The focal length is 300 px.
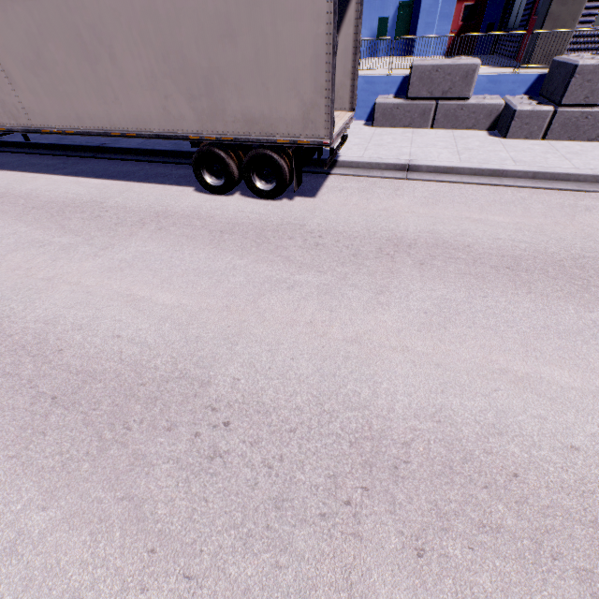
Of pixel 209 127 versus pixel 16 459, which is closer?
pixel 16 459

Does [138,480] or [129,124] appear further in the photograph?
[129,124]

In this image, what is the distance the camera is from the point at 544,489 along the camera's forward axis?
95.8 inches

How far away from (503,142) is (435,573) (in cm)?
1058

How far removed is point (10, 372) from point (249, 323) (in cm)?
281

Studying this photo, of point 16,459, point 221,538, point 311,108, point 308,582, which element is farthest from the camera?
point 311,108

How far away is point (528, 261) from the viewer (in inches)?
188

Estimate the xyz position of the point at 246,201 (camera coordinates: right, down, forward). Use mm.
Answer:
(-1223, -2262, 6926)

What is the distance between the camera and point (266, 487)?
8.27ft

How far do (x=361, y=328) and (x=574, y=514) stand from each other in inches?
93.9

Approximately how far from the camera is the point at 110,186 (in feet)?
26.2

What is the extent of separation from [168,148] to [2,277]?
6.42 meters

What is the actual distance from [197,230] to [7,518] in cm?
474

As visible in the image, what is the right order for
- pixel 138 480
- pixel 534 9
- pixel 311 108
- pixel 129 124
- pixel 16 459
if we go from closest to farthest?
pixel 138 480 < pixel 16 459 < pixel 311 108 < pixel 129 124 < pixel 534 9

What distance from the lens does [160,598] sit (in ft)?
6.69

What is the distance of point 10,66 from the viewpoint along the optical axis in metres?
6.66

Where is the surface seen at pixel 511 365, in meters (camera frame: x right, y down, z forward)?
(2.36, 0.73, 3.33)

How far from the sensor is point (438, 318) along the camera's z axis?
391cm

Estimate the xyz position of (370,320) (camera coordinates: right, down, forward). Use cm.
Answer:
(93, 28, 393)

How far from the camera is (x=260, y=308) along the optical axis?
4.18 meters

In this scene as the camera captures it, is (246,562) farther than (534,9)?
No

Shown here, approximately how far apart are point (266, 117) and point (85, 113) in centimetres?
445

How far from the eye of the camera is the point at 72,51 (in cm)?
605
